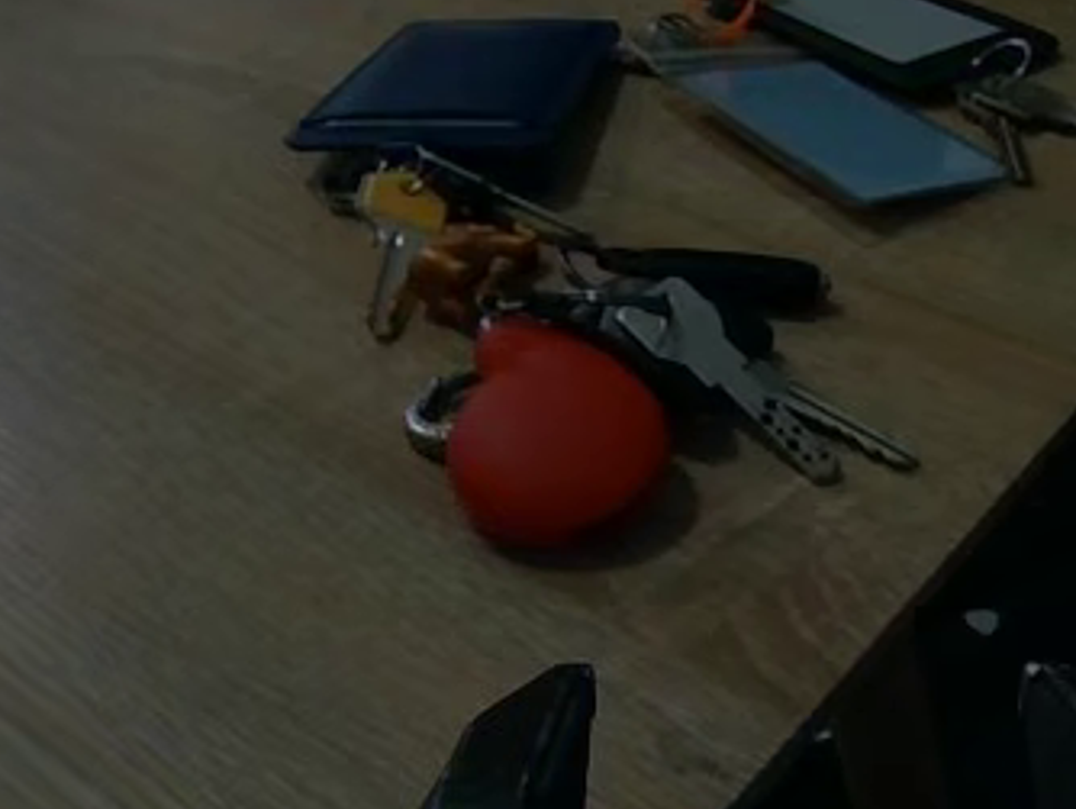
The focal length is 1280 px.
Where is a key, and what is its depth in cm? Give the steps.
Location: (684, 336)
Edges: (645, 301), (836, 454)
Apparent size = √((836 − 645)² + (454 − 301)²) = 245 px
True size ≈ 5.3 cm
Depth = focal length × true size / apparent size = 1280 × 5.3 / 245 = 27.7 cm
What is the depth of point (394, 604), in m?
0.230
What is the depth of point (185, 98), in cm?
39.0
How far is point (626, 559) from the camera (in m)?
0.239
